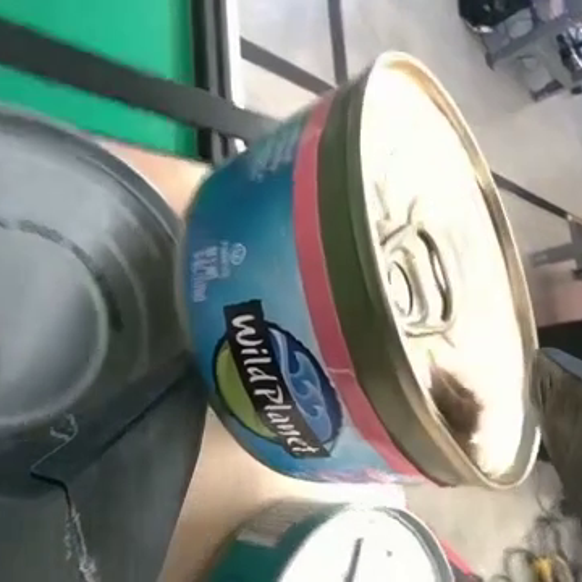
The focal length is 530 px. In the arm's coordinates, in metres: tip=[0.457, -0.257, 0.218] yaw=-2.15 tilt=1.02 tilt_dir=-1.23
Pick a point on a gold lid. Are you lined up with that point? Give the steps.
Gold lid: pixel (440, 259)
Spot straight below the gripper: (264, 400)
Gap right in the picture ≈ 0.010 m
Gap up in the picture ≈ 0.027 m
Picture right, in the arm's axes = (cos(yaw), sin(yaw)) = (cos(-2.15), sin(-2.15)) = (-0.547, -0.837)
Picture up, in the arm's axes = (-sin(yaw), cos(yaw)) = (0.837, -0.547)
Move = gap right × picture right + gap up × picture up = 0.010 × (-0.547, -0.837) + 0.027 × (0.837, -0.547) = (0.017, -0.023) m
Target = tip + move = (0.457, -0.257) + (0.017, -0.023) = (0.474, -0.280) m
Length of the move = √(0.017² + (-0.023)²) = 0.029 m
Lined up (within 0.02 m)? 0.029 ≥ 0.02, so no
